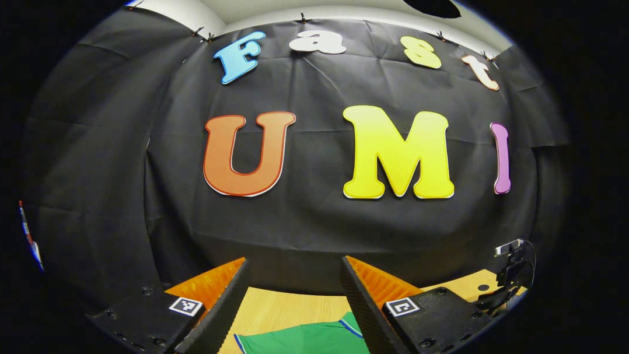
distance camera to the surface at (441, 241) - 44.5 cm
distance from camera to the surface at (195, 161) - 55.9 cm
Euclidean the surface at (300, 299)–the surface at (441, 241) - 46.5 cm
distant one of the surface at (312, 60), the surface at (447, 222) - the surface at (312, 60)
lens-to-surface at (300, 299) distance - 42.2 cm
